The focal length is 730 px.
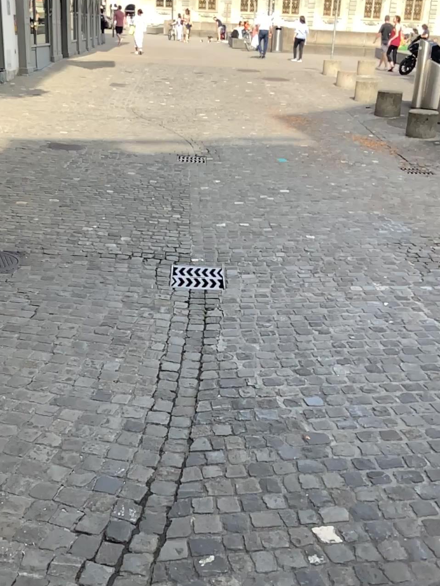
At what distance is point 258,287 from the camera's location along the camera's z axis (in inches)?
189

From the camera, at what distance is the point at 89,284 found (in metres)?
4.69

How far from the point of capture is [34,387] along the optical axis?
3.30m

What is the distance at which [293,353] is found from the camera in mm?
3843

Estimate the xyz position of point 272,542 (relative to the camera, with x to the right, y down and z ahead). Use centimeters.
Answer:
(17, 82, 237)

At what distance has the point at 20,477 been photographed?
2640 millimetres

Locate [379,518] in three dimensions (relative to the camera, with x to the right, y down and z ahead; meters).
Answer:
(0.55, 0.78, 2.50)

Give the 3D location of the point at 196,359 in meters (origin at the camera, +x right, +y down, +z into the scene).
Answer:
(-0.12, 0.34, 3.74)

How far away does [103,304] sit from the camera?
14.3 ft

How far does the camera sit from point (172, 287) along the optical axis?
4752 mm

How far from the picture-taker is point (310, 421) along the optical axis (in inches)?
124

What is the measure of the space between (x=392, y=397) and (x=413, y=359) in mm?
469

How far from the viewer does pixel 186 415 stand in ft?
10.5
